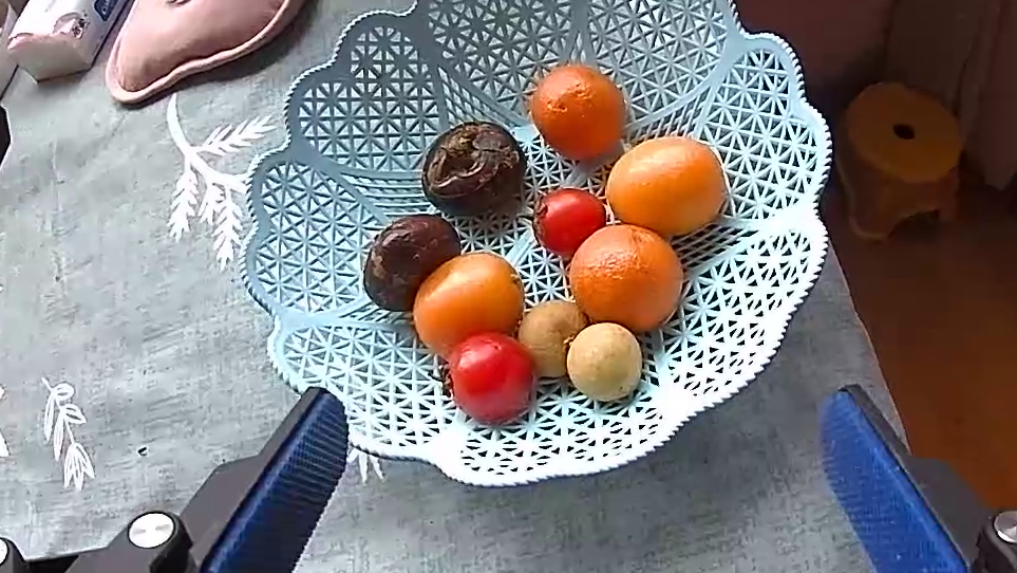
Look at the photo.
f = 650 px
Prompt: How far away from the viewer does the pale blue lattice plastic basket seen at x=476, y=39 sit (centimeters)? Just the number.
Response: 28.7

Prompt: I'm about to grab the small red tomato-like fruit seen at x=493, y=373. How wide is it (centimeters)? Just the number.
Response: 2.8

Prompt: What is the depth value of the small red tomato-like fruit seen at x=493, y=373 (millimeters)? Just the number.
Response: 206

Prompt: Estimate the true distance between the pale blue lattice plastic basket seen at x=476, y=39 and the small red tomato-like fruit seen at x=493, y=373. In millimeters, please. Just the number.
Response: 156

